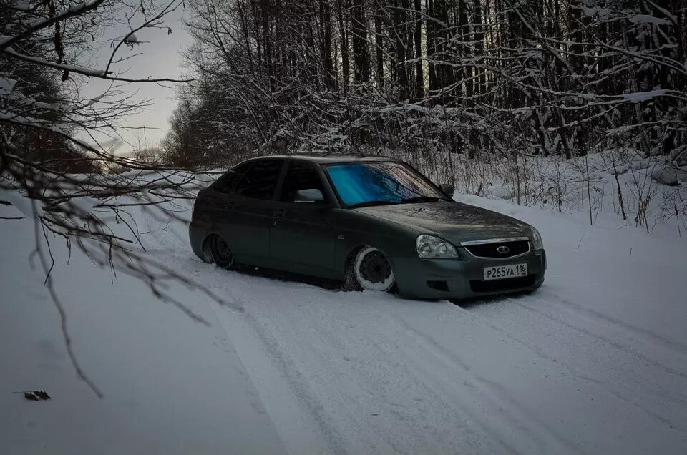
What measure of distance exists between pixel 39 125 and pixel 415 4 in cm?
2448

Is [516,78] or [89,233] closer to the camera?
[89,233]

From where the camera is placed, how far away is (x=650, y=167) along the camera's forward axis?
12188 mm

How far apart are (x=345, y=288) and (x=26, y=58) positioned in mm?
4608

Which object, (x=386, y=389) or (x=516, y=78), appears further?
(x=516, y=78)

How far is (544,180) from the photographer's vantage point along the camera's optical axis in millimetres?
13219

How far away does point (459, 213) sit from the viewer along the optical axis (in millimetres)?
7176

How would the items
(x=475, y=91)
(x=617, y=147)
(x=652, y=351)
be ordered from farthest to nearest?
1. (x=475, y=91)
2. (x=617, y=147)
3. (x=652, y=351)

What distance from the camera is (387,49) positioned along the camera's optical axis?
77.7ft

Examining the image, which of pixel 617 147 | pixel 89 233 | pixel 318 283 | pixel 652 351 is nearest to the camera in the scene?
pixel 89 233

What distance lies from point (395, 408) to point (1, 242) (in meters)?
6.30

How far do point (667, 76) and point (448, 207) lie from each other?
833 centimetres

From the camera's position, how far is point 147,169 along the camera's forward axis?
8.73 ft

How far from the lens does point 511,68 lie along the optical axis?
15.7m

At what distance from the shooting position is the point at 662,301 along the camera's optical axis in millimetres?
6492

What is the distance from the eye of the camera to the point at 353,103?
765 inches

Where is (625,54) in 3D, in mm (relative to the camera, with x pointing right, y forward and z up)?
(4377, 10141, 2686)

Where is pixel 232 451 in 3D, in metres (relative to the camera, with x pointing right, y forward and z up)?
(-0.60, 3.50, -1.20)

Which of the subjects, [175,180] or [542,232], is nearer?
[175,180]

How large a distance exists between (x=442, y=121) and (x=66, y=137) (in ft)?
46.7

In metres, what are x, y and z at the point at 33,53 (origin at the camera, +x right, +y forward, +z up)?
(-3.94, 8.30, 2.22)

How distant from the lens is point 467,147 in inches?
653

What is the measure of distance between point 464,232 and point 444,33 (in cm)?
1365
